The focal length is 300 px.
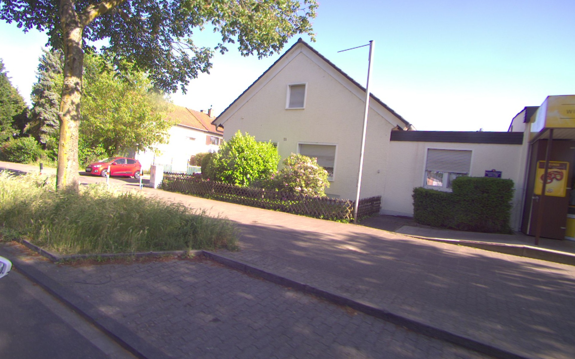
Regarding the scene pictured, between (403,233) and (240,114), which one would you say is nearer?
(403,233)

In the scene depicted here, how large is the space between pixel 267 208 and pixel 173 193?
182 inches

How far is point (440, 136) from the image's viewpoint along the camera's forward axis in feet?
33.3

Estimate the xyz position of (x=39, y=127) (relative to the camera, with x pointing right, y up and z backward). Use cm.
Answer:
(-3260, 750, -3862)

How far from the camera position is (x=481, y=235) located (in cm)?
802

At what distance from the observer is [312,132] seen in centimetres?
1277

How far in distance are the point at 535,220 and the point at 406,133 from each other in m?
4.57

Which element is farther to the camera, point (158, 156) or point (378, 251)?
point (158, 156)

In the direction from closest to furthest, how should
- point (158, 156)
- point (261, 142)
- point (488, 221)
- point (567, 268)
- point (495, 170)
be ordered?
point (567, 268), point (488, 221), point (495, 170), point (261, 142), point (158, 156)

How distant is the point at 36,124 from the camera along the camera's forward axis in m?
38.6

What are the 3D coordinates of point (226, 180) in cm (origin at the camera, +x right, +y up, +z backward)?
(-249, 26, -1177)

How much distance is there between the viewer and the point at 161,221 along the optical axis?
533 centimetres

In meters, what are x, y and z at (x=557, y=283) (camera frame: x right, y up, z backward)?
(4.46, -1.54, -4.91)

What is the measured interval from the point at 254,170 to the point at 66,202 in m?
6.95

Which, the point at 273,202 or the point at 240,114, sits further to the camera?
the point at 240,114

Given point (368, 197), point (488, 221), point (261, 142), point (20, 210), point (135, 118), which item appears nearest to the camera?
point (20, 210)

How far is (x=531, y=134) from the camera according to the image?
344 inches

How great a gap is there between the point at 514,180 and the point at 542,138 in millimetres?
1612

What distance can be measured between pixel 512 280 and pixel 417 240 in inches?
101

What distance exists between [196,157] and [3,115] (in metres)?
20.4

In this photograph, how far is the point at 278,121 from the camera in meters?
13.7

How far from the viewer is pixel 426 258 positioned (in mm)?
5712

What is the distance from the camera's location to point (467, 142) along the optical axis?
9.77 m
